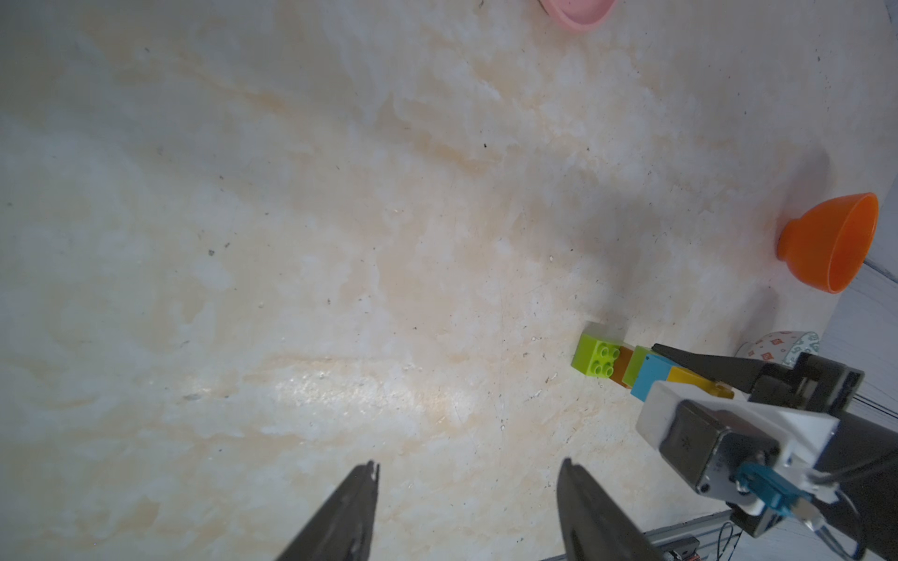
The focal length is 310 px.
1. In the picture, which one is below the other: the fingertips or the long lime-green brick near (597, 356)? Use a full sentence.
The fingertips appear below the long lime-green brick near (597, 356) in the picture.
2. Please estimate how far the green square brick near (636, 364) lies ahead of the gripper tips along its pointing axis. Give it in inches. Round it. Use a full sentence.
Along the gripper's pointing direction, the green square brick near (636, 364) lies ahead of the fingertips by 6 inches.
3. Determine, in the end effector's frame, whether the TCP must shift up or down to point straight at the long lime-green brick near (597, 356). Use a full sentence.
For pointing at the long lime-green brick near (597, 356), the required vertical shift in the gripper's own frame is down.
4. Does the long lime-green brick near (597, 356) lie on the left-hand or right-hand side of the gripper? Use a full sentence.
For alignment with the long lime-green brick near (597, 356), the direction of travel is right.
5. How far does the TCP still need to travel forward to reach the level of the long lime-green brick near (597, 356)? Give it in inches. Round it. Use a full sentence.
The forward distance from the fingertips along the gripper's axis to the long lime-green brick near (597, 356) is 6 inches.
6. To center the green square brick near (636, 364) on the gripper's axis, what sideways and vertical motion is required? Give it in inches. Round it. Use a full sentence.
The alignment correction needed for the green square brick near (636, 364) in the gripper frame is 6 inches to the right and 3 inches down.
